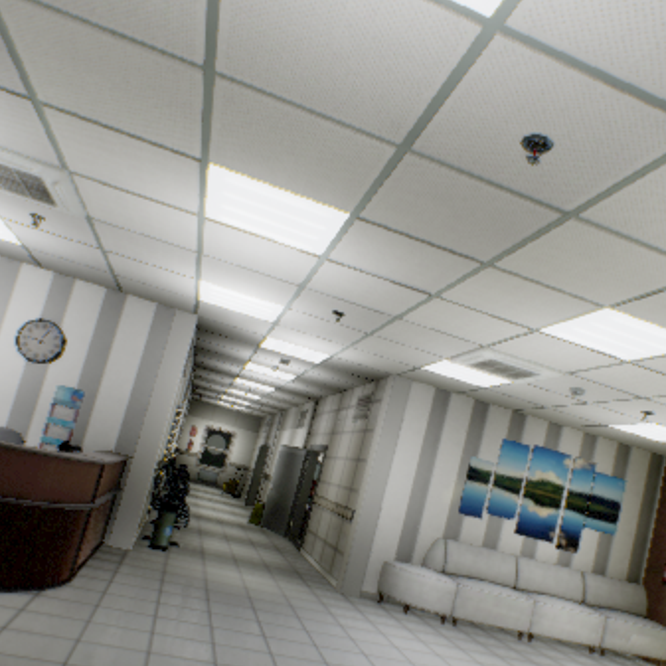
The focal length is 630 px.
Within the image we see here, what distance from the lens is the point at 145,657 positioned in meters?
4.37

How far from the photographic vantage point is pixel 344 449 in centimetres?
1111

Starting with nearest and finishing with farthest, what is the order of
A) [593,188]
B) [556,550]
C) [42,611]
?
[593,188] < [42,611] < [556,550]

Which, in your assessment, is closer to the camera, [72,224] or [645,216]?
[645,216]

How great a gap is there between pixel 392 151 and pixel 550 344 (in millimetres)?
3224

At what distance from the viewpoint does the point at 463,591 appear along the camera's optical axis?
8221 mm

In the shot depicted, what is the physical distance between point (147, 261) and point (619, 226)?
4.89 m

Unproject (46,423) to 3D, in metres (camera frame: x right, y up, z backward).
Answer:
(-3.70, -1.24, -8.31)

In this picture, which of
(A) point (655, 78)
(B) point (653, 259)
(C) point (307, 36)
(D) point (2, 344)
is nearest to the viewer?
(A) point (655, 78)

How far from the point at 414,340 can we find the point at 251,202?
10.2 ft

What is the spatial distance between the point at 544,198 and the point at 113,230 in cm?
414

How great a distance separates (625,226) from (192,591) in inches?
222

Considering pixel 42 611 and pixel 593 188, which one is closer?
pixel 593 188

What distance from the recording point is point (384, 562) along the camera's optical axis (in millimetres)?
8861

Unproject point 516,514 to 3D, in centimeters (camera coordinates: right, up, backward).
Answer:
(290, -289, -951)

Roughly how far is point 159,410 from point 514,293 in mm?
5461

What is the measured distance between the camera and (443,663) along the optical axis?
20.1ft

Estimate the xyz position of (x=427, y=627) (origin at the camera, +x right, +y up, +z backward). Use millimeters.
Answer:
(1242, -3857, -7748)

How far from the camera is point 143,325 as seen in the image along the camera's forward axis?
8.81 metres

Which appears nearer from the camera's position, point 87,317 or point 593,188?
point 593,188

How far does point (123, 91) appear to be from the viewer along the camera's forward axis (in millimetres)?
3630

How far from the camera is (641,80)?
8.04 ft

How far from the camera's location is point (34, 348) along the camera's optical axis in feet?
27.6
